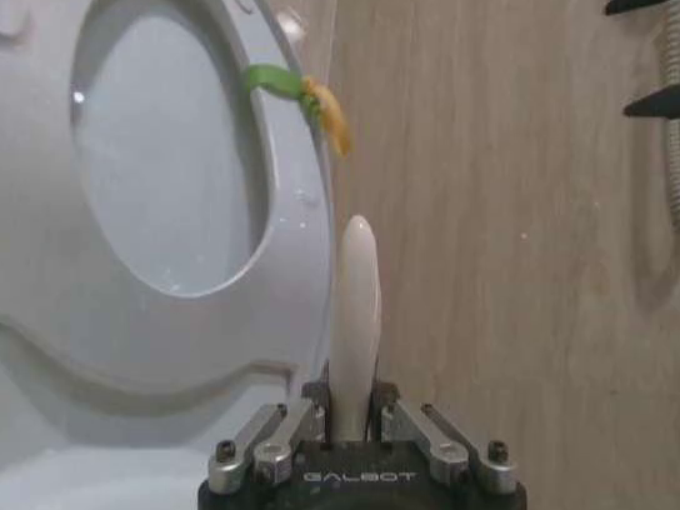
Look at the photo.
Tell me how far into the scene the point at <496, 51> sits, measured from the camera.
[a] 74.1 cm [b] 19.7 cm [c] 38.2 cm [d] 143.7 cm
[a] 74.1 cm
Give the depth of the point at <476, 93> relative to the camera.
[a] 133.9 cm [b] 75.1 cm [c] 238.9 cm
[b] 75.1 cm
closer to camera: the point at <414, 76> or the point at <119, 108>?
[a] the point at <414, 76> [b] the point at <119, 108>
[b] the point at <119, 108>
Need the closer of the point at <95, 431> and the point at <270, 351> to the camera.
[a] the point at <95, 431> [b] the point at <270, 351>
[a] the point at <95, 431>
